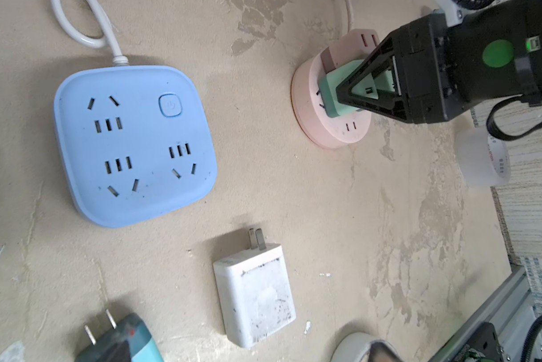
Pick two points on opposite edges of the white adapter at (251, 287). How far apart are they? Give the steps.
Actual size ≈ 5.6 cm
Opposite edges: (218, 294), (288, 280)
Size in pixels = √((288 - 218)² + (294 - 280)²) = 71 px
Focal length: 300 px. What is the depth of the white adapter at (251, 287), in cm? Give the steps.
Distance = focal length · actual size / size in pixels = 300 · 5.6 / 71 = 23.7 cm
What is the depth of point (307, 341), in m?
0.28
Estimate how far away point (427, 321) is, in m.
0.39
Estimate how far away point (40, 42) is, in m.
0.20
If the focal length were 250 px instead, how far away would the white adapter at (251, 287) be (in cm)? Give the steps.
Distance = focal length · actual size / size in pixels = 250 · 5.6 / 71 = 19.7 cm
